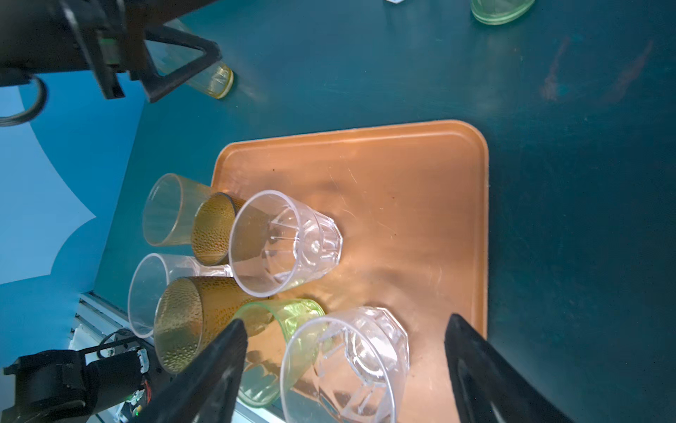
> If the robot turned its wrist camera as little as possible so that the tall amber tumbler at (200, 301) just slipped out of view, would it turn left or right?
Right
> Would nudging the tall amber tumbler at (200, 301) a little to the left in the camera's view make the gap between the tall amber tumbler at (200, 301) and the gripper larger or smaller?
Larger
